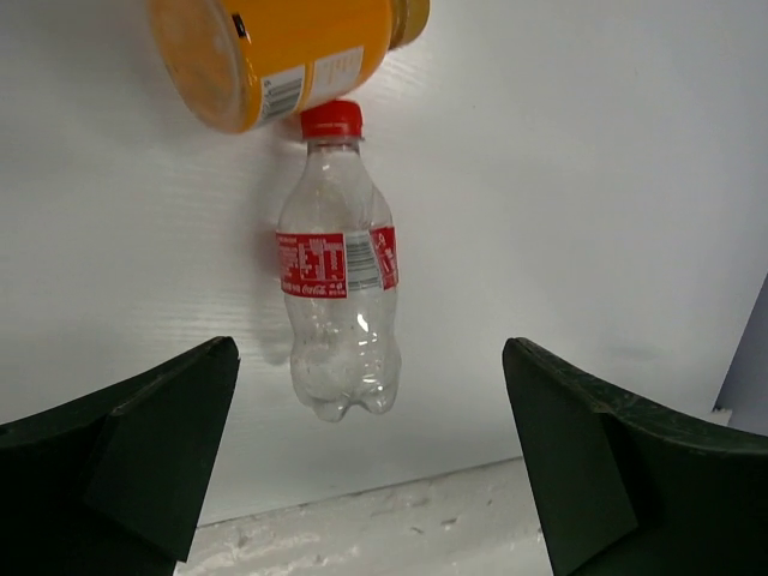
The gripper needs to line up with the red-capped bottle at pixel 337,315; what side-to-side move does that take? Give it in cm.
Left: 1.8 centimeters
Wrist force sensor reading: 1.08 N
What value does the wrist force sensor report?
The wrist force sensor reports 1.08 N.
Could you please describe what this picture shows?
A clear plastic bottle with a red cap and red label lies on a white surface beside an orange container, with two dark gripper fingers visible at the lower edge of the view.
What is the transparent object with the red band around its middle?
It is a plastic drink bottle.
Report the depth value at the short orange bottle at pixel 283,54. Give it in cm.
About 15.6 centimeters
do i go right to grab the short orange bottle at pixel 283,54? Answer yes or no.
No
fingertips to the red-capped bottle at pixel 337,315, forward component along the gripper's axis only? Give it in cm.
About 5.3 centimeters
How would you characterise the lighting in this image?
Rather dim and uneven.
